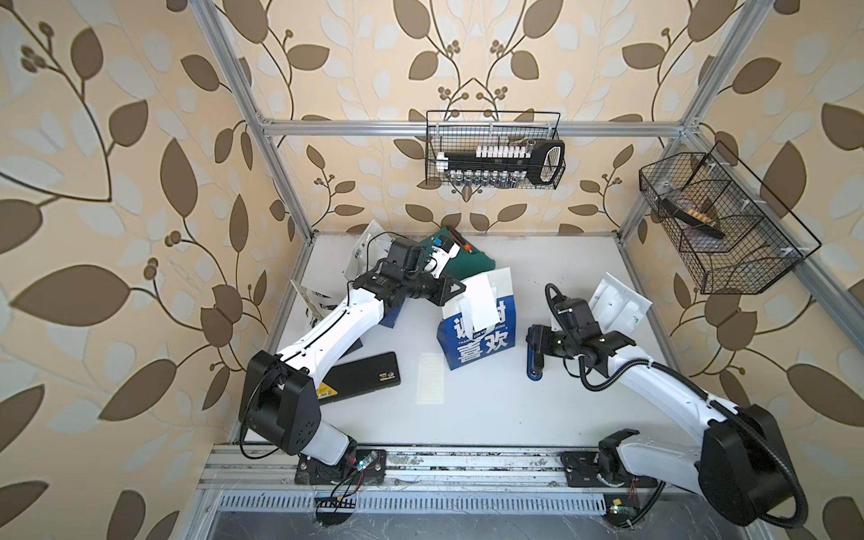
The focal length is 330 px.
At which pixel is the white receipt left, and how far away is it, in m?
(428, 387), 0.881 m
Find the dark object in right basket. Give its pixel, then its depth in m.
(682, 216), 0.759 m
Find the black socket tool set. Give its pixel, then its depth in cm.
(537, 163), 85.3 cm
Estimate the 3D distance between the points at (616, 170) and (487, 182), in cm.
46.8
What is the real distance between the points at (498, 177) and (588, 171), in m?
0.365
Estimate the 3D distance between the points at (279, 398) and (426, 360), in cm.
49.5
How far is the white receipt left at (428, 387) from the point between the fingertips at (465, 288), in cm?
29.7
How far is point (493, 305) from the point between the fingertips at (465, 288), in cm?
8.7
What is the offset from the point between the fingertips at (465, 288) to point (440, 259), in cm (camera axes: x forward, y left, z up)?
-7.2, 5.8, 6.7
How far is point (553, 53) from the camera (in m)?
0.804
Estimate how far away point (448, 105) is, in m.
0.900
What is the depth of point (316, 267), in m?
1.158
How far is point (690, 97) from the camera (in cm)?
88.8
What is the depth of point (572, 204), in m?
1.163
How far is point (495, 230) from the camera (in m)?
1.275
